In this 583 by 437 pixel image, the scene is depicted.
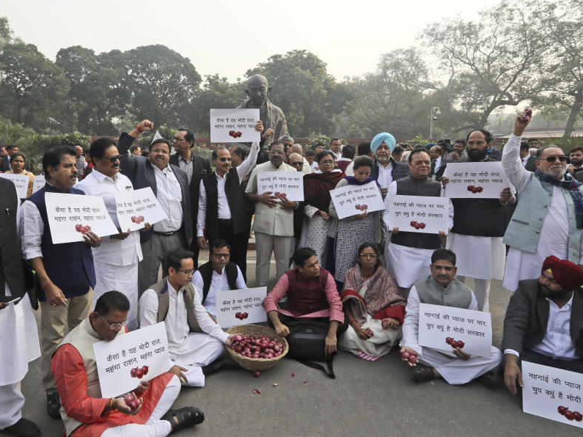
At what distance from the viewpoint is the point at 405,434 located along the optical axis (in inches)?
105

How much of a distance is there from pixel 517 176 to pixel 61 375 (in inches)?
166

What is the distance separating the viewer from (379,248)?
454 cm

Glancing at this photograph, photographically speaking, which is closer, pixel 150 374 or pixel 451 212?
pixel 150 374

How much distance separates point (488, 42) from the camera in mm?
32033

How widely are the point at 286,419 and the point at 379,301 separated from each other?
1.67 meters

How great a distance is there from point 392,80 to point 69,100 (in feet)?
112

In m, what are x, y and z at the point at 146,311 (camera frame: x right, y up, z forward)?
(-1.23, -0.78, 3.06)

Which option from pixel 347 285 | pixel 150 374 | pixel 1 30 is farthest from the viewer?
pixel 1 30

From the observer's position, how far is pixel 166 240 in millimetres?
3923

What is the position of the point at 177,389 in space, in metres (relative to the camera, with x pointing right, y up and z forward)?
(-0.85, -1.26, 2.70)

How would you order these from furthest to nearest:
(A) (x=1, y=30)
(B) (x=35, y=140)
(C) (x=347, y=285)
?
(A) (x=1, y=30) > (B) (x=35, y=140) > (C) (x=347, y=285)

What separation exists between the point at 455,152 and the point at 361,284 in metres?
4.74

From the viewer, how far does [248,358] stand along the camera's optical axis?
10.4 ft

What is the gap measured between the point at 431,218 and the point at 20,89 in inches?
1595

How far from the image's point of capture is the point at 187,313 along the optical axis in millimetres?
3451

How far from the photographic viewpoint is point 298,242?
197 inches

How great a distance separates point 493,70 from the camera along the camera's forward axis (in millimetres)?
31646

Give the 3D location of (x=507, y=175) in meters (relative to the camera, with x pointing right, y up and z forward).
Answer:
(2.17, 0.43, 3.87)

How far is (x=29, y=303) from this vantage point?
8.07 feet

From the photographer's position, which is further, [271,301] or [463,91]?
[463,91]

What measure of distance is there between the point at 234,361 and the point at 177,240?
1454 mm

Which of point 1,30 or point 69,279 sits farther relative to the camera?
point 1,30
